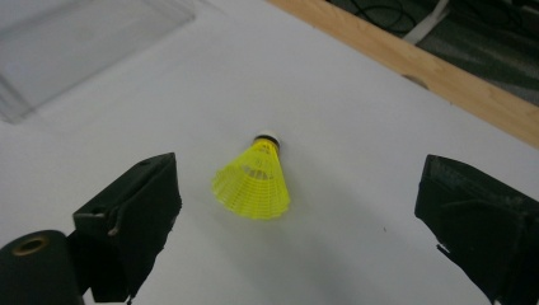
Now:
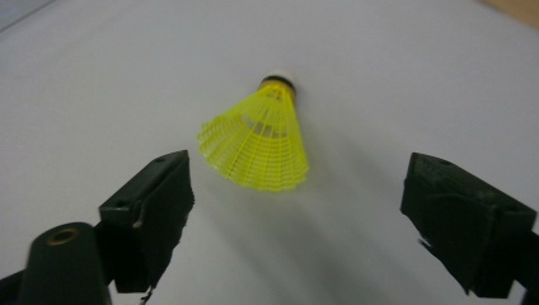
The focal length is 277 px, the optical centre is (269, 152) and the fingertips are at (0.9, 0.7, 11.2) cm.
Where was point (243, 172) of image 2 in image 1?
[241, 205]
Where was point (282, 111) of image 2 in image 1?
[270, 160]
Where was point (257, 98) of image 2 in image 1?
[251, 152]
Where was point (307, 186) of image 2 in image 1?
[289, 215]
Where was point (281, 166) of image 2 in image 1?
[270, 200]
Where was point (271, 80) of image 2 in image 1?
[261, 138]
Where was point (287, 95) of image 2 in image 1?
[273, 149]
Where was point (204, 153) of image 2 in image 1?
[214, 191]
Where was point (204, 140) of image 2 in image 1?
[215, 182]
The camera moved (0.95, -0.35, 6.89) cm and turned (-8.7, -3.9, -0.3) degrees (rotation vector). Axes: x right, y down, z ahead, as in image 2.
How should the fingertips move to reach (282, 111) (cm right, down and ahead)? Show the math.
Same point in image 1: (270, 160)
Lens distortion: small
Corrected for the turn = (270, 160) rotated by (8.7, 3.9, 0.3) degrees = (289, 118)
Parallax in x = 289 - 282 = 7 px, too small to triangulate
Estimated depth: about 17.2 cm
Right of the camera = (x - centre x) * depth / focal length = (282 - 269) * 17.2 / 277 = 0.8 cm
Down from the camera = (y - centre y) * depth / focal length = (111 - 152) * 17.2 / 277 = -2.5 cm
Offset = (right, down, depth) - fingertips = (0.8, -2.5, 17.2) - (0.9, 0.7, 11.2) = (-0.1, -3.2, 6.0) cm
Would the fingertips close on that exact spot? no
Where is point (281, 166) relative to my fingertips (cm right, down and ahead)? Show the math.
Same point in image 1: (270, 200)
Lens distortion: small
Corrected for the turn = (270, 200) rotated by (8.7, 3.9, 0.3) degrees = (289, 158)
Parallax in x = 289 - 281 = 8 px, too small to triangulate
Estimated depth: about 18.0 cm
Right of the camera = (x - centre x) * depth / focal length = (281 - 269) * 18.0 / 277 = 0.8 cm
Down from the camera = (y - centre y) * depth / focal length = (166 - 152) * 18.0 / 277 = 0.9 cm
Offset = (right, down, depth) - fingertips = (0.8, 0.9, 18.0) - (0.9, 0.7, 11.2) = (-0.1, 0.2, 6.8) cm
Would the fingertips close on that exact spot? no
